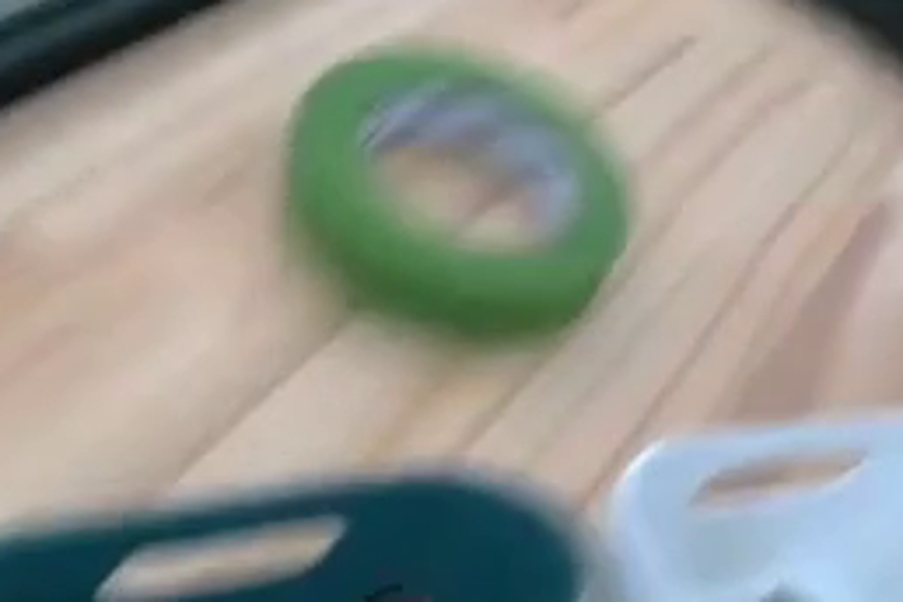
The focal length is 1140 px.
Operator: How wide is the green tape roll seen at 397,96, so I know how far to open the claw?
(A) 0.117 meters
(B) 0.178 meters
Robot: A
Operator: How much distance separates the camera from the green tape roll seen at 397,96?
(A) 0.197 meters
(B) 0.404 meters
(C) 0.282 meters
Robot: B
